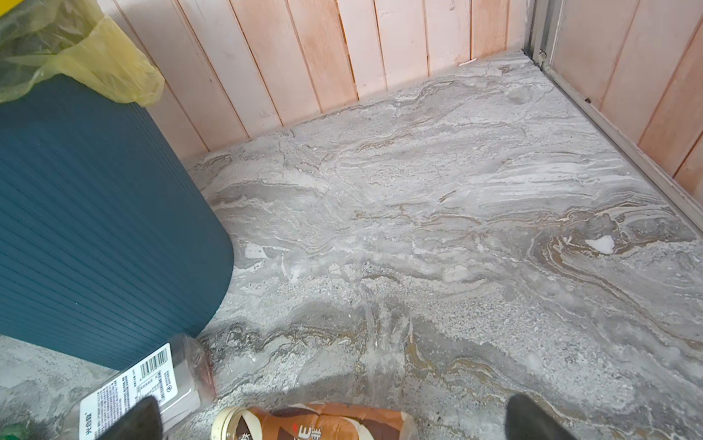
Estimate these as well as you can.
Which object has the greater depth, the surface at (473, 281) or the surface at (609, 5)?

the surface at (609, 5)

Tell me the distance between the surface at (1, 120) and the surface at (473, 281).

around 35.9 centimetres

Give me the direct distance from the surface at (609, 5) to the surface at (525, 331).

around 38.2 centimetres

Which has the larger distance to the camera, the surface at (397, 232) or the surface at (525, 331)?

the surface at (397, 232)

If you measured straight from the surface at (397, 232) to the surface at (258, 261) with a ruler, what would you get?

around 16.6 centimetres

